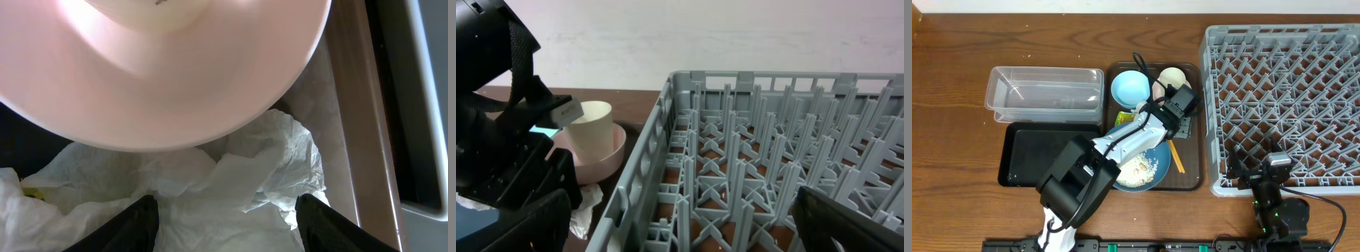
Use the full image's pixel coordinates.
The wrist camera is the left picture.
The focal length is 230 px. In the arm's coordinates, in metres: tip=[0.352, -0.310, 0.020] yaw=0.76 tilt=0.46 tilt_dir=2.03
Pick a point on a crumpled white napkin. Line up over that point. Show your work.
Crumpled white napkin: at (231, 178)
Where the gripper would land: (222, 204)
Offset right in the picture ≈ 0.004 m
Offset up in the picture ≈ 0.011 m
Picture right, in the arm's axes = (cos(yaw), sin(yaw)) = (cos(0.76), sin(0.76)) = (0.725, 0.689)
Picture up, in the arm's axes = (-sin(yaw), cos(yaw)) = (-0.689, 0.725)
Move = offset right × picture right + offset up × picture up = 0.004 × (0.725, 0.689) + 0.011 × (-0.689, 0.725) = (-0.005, 0.011) m
Target = tip + move = (0.352, -0.310) + (-0.005, 0.011) = (0.347, -0.299) m
Length of the move = √((-0.005)² + 0.011²) = 0.012 m
Lined up before moving (within 0.02 m)? 0.012 < 0.02, so yes
